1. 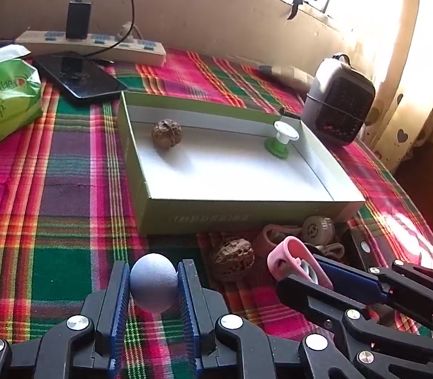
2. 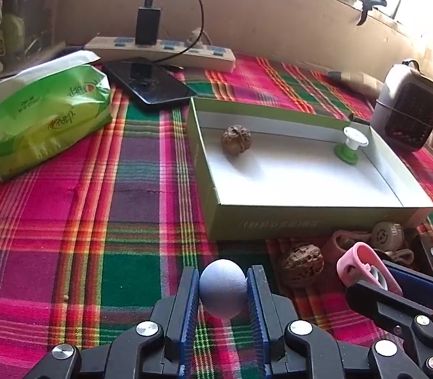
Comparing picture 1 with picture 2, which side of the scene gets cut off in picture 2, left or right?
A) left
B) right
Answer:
B
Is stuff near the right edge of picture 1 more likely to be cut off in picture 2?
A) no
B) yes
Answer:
B
